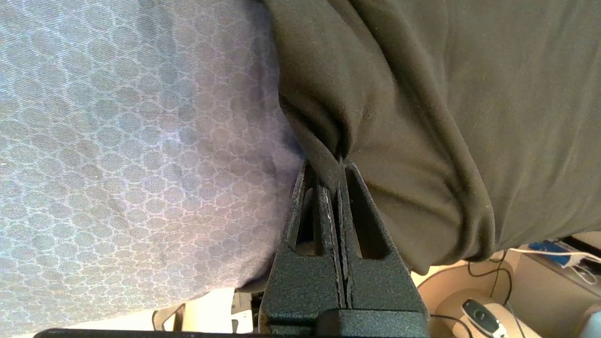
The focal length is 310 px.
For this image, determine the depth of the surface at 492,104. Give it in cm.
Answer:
16.8 cm
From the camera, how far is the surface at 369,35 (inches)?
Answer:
4.8 in
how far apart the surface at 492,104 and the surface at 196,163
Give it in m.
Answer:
0.158 m
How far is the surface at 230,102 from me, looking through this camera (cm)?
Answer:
11.8 cm
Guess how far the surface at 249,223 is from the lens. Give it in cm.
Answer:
14.3 cm
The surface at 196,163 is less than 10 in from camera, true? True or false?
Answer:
True
